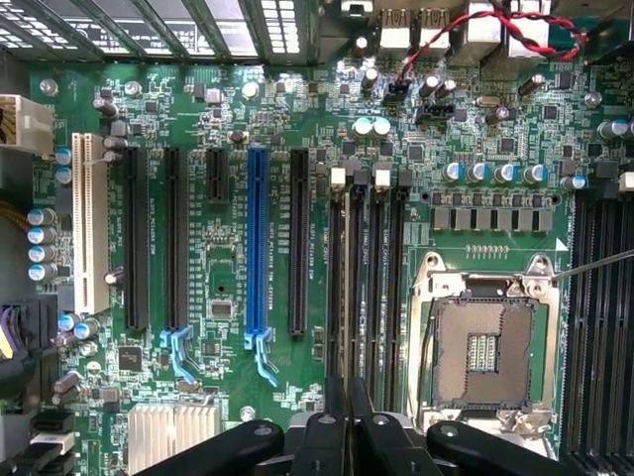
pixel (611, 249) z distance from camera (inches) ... 8
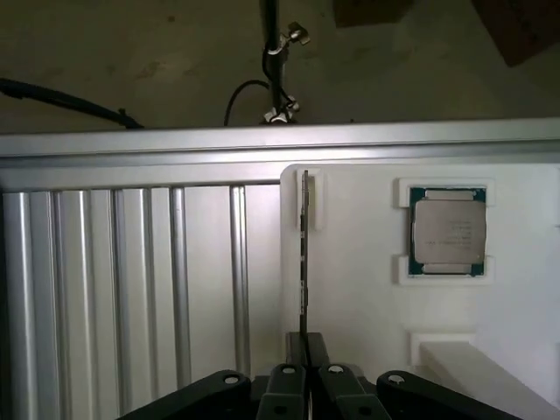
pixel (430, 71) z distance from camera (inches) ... 42
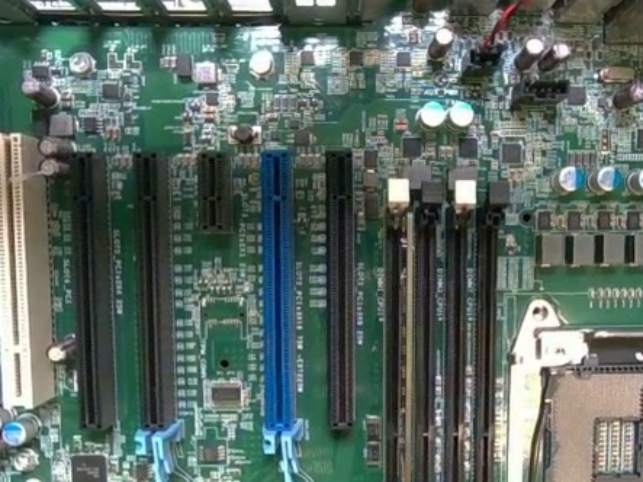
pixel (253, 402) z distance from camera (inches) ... 8
